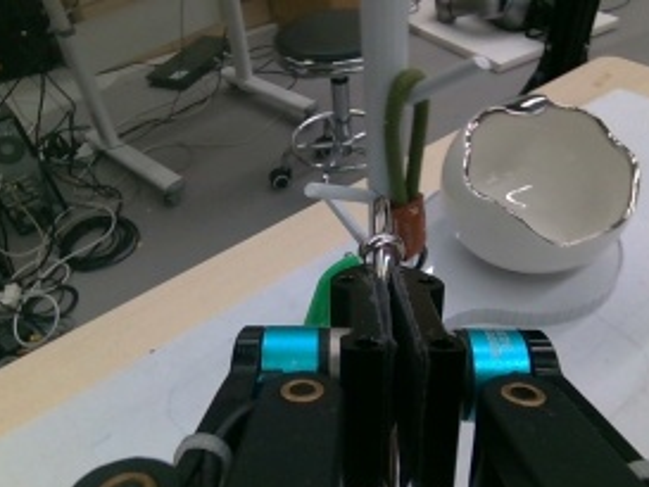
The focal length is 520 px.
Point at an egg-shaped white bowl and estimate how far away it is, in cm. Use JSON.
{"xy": [540, 172], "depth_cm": 41.2}
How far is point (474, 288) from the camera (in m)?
0.388
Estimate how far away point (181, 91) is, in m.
2.103
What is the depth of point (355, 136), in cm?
157.8
